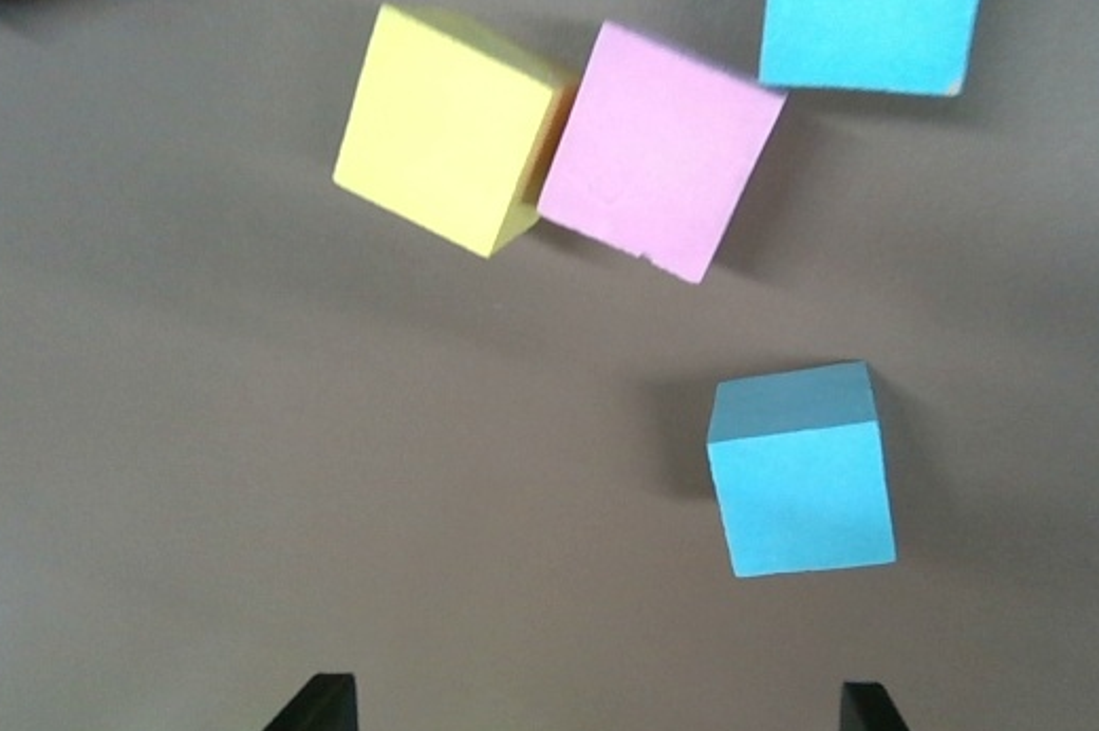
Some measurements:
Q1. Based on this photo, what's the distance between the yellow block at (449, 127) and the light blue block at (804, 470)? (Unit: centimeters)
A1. 17

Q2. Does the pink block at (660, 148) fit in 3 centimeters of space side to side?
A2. no

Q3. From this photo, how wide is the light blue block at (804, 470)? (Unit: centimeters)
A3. 6

